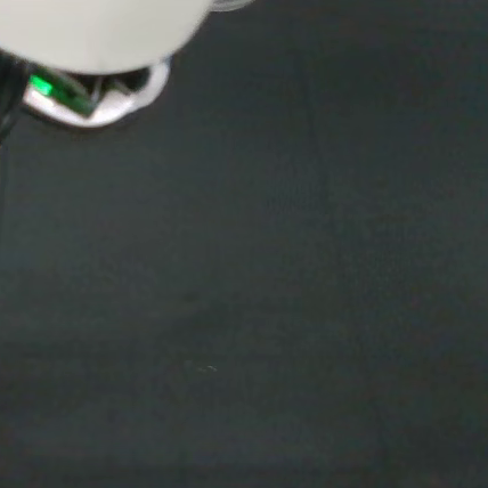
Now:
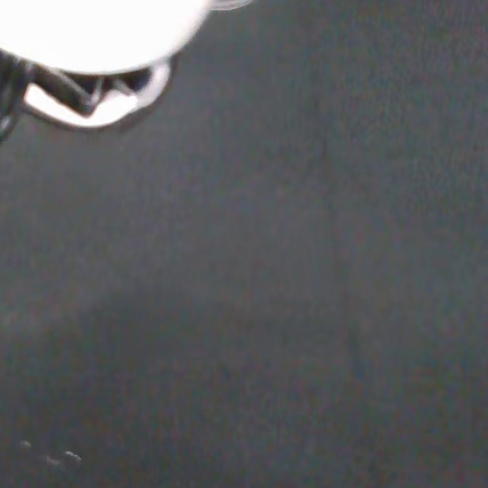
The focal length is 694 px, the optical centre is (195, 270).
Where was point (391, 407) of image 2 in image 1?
[381, 348]
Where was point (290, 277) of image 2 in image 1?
[322, 283]
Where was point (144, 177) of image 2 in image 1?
[238, 232]
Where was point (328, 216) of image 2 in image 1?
[340, 252]
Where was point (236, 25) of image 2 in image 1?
[281, 153]
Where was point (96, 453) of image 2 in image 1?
[228, 366]
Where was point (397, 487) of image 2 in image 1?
[386, 385]
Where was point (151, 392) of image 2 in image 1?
[252, 338]
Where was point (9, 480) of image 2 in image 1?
[186, 377]
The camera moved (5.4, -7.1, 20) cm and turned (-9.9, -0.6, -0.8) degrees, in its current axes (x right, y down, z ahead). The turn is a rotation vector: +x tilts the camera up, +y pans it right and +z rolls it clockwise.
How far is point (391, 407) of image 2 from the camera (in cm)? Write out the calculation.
Match in image 1: (381, 348)
Lens distortion: small
Without the rotation = (381, 348) rotated by (9.9, 0.6, 0.8) degrees = (388, 230)
Shift in y = 230 - 407 = -177 px
Pixels from centre = 230 - 270 = -40 px
Depth = (focal length * move down - pixels from centre * move ahead) / shift = (694 * (-7.1) - (-40) * 20) / (-177) = (-4927.4 - (-800)) / (-177) = -4127.4 / (-177) = 23.3 cm
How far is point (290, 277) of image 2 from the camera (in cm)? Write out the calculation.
Match in image 1: (322, 283)
Lens distortion: small
Without the rotation = (322, 283) rotated by (9.9, 0.6, 0.8) degrees = (332, 164)
Shift in y = 164 - 277 = -113 px
Pixels from centre = 164 - 270 = -106 px
Depth = (focal length * move down - pixels from centre * move ahead) / shift = (694 * (-7.1) - (-106) * 20) / (-113) = (-4927.4 - (-2120)) / (-113) = -2807.4 / (-113) = 24.8 cm
